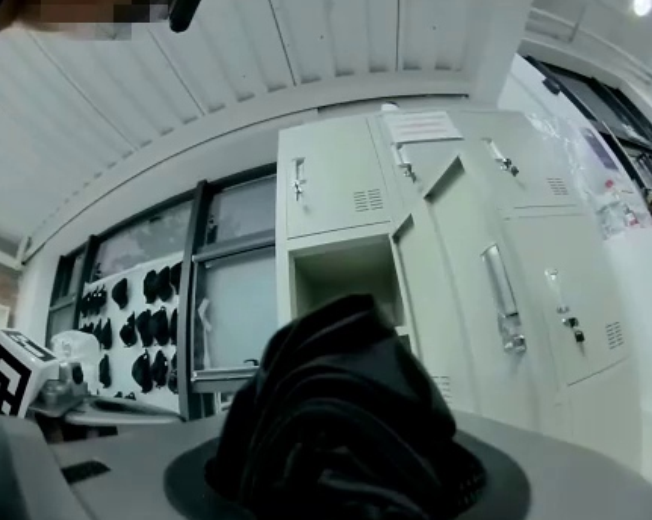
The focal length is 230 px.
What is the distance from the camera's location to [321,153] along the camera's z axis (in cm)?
65.7

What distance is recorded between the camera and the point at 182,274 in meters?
1.45

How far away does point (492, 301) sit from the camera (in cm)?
24.4

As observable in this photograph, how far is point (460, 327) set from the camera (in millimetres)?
292

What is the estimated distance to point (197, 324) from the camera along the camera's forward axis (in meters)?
1.34

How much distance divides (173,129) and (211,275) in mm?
1285

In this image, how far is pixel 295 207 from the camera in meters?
0.59

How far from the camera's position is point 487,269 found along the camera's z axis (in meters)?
0.26

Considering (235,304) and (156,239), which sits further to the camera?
(156,239)

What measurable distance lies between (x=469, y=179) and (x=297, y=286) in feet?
1.36

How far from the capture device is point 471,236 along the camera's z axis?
28.6 cm

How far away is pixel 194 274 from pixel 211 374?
0.67m

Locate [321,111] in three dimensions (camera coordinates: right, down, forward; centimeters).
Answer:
(-4.9, -104.5, 149.8)

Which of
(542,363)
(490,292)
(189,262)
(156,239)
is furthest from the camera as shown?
(156,239)

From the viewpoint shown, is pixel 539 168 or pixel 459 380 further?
pixel 539 168

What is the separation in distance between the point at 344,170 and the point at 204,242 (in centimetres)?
144.6

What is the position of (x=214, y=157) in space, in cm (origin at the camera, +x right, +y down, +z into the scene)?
(-86.7, -80.0, 166.8)

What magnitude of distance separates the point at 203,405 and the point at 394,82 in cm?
247.7

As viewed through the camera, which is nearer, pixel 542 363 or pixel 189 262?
pixel 542 363

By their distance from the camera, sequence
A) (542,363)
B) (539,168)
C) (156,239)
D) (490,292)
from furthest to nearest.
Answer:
1. (156,239)
2. (539,168)
3. (490,292)
4. (542,363)

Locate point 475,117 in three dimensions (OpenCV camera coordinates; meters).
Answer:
(0.487, -0.505, 0.630)

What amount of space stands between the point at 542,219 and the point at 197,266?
1.79m

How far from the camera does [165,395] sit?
119.6cm
